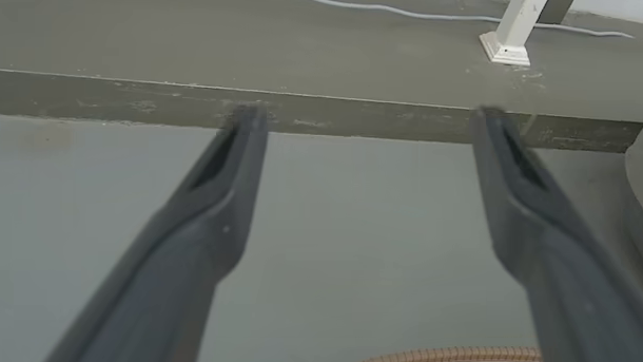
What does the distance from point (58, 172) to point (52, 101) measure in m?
0.098

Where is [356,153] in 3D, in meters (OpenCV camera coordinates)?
(0.051, -0.040, 0.742)

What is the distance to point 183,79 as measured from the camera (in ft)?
2.207

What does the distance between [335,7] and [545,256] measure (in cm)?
83.0

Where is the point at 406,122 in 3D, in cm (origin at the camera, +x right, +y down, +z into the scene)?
(12.3, -8.4, 74.3)

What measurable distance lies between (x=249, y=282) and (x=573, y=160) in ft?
1.770

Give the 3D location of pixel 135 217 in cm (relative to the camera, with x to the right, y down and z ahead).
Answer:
(-21.5, 4.1, 62.5)

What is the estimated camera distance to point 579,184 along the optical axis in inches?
30.47

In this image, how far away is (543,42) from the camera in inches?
35.09

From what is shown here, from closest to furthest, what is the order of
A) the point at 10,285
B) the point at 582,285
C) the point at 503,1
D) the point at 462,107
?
the point at 582,285 < the point at 10,285 < the point at 462,107 < the point at 503,1

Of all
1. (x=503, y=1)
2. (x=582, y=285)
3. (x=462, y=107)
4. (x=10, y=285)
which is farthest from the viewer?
(x=503, y=1)

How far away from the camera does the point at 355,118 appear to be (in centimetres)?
73.0

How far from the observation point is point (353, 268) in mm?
630

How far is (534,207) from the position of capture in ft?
0.263

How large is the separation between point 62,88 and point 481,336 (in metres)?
0.585

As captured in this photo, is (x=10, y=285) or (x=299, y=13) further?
(x=299, y=13)

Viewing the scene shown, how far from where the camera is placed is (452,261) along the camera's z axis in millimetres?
659

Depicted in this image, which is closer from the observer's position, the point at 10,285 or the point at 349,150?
the point at 10,285

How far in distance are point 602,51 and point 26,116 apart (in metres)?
0.948

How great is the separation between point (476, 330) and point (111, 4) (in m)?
0.667

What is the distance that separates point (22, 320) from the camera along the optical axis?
0.537 m

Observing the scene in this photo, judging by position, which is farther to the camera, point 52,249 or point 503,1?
point 503,1

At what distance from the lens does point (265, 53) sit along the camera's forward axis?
73.6cm
